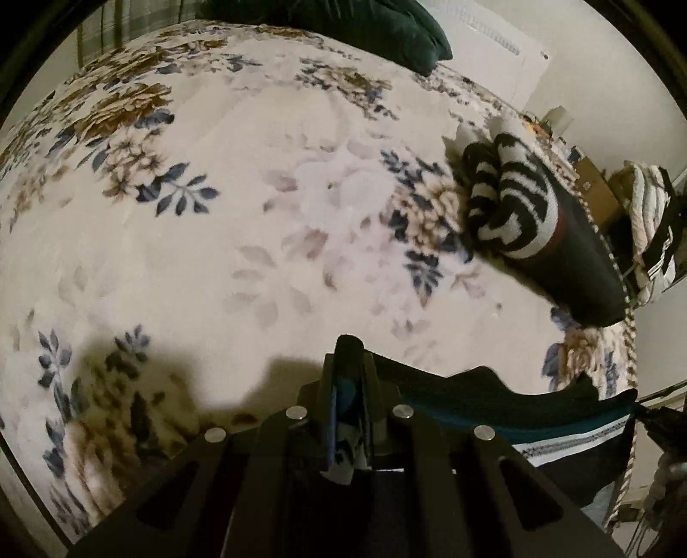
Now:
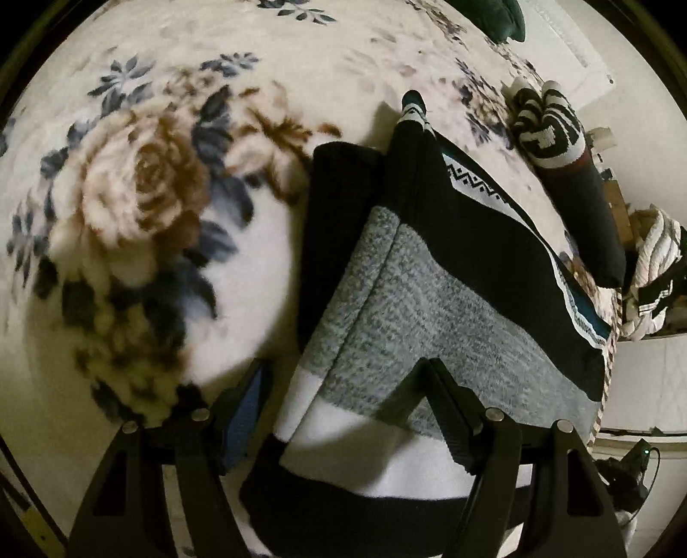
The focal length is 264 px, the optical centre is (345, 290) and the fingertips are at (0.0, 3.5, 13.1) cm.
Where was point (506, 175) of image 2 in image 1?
[467, 317]
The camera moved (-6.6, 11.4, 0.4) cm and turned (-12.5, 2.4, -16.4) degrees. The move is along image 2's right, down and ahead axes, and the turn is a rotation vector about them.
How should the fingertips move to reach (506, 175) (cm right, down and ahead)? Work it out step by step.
In image 1: (467, 317)
Lens distortion: too large to triangulate
Depth ≈ 19.7 cm
Right of the camera ≈ 15.2 cm
Down from the camera ≈ -10.9 cm
Offset = (right, down, depth) - fingertips = (15.2, -10.9, 19.7) - (0.0, 3.5, 13.1) = (15.2, -14.4, 6.6) cm
Would closing now pinch that exact spot? no
